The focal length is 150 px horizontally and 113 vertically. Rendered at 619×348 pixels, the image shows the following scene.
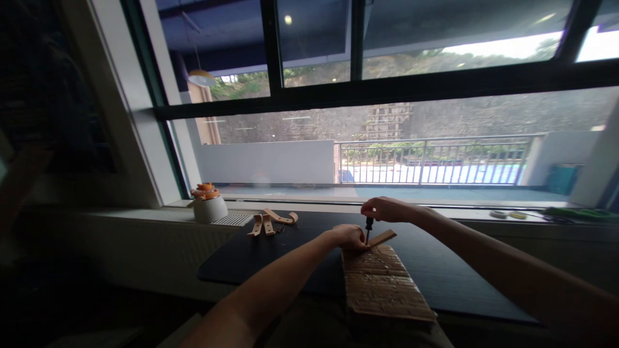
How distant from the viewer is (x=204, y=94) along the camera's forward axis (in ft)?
10.893

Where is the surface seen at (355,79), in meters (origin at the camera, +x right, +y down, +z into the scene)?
(0.183, -0.505, 0.615)

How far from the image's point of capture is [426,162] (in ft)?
9.545

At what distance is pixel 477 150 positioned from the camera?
2.921 m

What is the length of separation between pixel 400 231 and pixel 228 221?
65.5cm

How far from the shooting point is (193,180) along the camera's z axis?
1021 mm

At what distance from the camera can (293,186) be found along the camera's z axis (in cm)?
105.9

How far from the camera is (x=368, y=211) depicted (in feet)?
1.127

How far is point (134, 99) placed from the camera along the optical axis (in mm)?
701

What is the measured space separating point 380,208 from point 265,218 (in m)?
0.447

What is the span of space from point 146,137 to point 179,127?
203 mm

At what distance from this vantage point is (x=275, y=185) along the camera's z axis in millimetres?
1127

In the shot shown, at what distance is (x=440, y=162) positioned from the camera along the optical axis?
2933 millimetres

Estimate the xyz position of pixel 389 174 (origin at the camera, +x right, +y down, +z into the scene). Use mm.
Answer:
(1617, 47, 3072)

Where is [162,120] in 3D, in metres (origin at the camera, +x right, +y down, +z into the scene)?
(-0.786, -0.368, 0.799)

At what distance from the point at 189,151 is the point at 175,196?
0.385 m
